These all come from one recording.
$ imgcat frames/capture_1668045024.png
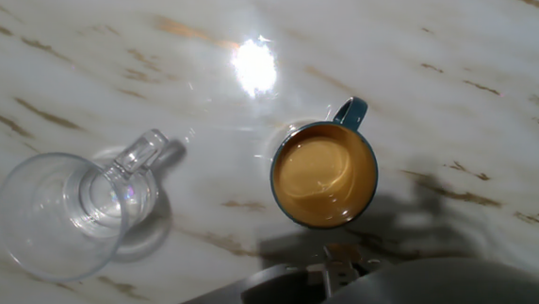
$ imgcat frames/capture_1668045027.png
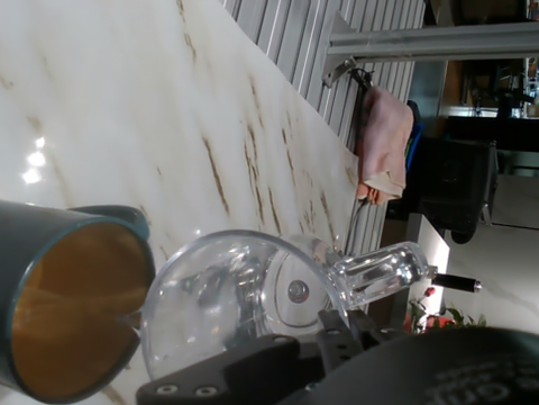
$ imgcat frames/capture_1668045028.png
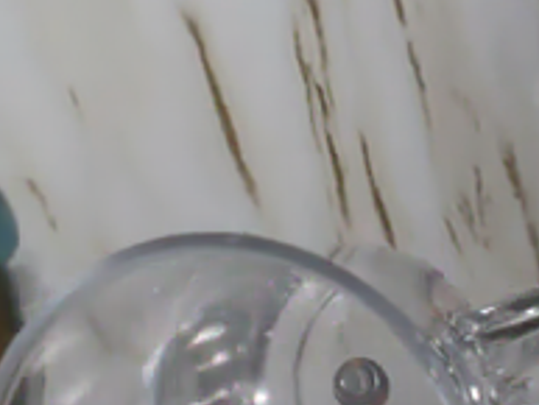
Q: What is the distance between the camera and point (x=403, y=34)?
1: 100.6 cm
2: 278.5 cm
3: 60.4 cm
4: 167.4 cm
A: 3: 60.4 cm
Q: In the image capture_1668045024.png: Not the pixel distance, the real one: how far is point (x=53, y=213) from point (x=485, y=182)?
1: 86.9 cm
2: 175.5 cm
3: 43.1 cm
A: 3: 43.1 cm
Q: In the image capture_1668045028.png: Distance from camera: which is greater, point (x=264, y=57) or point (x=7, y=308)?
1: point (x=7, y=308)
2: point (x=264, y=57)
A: 2: point (x=264, y=57)
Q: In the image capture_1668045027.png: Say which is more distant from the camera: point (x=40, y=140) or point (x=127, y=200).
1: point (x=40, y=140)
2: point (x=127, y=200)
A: 2: point (x=127, y=200)
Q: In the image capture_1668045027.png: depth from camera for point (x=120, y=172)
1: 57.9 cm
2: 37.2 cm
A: 2: 37.2 cm
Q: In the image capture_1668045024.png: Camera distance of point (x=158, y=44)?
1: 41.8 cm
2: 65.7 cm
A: 1: 41.8 cm
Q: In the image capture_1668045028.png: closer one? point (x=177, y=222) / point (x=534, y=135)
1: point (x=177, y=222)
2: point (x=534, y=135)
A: 1: point (x=177, y=222)
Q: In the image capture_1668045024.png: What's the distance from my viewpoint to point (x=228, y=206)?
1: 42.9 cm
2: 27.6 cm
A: 1: 42.9 cm
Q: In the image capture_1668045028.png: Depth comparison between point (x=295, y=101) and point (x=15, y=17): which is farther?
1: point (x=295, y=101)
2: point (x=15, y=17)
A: 1: point (x=295, y=101)
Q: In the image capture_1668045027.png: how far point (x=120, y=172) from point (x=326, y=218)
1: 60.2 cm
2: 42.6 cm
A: 2: 42.6 cm
